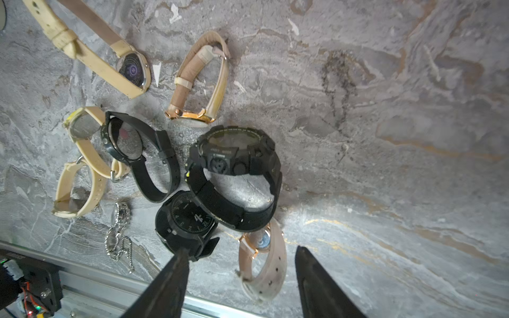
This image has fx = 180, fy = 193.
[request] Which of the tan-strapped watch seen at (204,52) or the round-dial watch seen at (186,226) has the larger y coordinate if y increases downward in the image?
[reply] the round-dial watch
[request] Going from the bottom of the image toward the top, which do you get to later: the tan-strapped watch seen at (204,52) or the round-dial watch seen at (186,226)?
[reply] the tan-strapped watch
